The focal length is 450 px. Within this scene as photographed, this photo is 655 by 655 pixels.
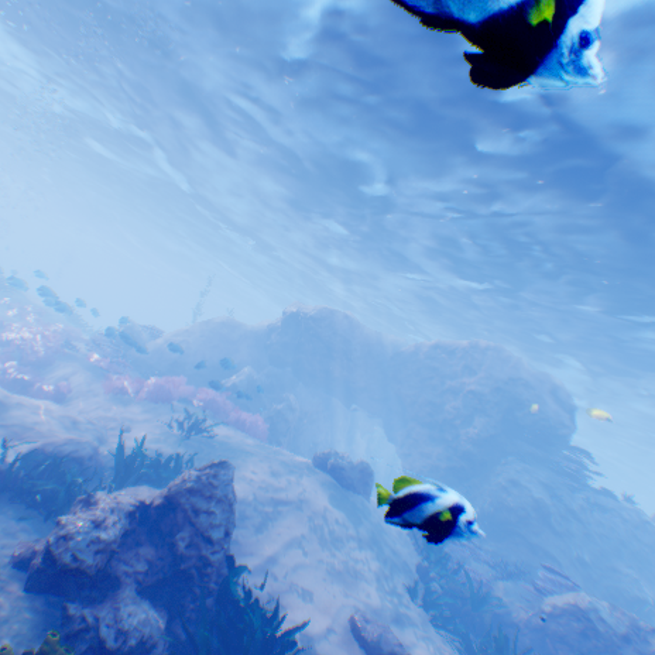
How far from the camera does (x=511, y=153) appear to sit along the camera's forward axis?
43.0 ft

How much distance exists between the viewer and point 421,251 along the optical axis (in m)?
21.8

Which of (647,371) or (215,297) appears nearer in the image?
(647,371)

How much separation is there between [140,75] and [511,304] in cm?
2002

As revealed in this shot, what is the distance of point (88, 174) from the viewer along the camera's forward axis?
111ft

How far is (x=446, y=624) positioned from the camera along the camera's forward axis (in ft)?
38.5

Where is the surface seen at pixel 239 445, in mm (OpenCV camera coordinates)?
(-2660, 3418, 13665)

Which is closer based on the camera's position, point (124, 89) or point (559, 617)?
point (559, 617)

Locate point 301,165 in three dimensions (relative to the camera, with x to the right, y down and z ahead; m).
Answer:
(-1.16, -7.01, 18.79)

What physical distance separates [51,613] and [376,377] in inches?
715

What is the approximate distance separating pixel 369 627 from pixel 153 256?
176 ft

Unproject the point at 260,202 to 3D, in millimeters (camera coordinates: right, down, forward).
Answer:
(-3794, -7053, 24467)

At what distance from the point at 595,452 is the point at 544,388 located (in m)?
34.2

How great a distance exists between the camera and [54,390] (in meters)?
15.3

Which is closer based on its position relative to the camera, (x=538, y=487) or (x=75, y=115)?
(x=538, y=487)

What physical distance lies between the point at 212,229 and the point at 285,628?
1164 inches

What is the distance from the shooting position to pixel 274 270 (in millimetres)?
36472

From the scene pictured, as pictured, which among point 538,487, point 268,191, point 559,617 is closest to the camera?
point 559,617

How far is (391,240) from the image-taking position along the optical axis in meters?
22.0

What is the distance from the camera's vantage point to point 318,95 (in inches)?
554

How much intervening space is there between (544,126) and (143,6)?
1280 centimetres

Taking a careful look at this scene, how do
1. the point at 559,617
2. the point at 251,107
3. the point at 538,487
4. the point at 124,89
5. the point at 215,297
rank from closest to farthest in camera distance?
the point at 559,617
the point at 251,107
the point at 538,487
the point at 124,89
the point at 215,297

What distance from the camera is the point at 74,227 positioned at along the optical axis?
62349 millimetres
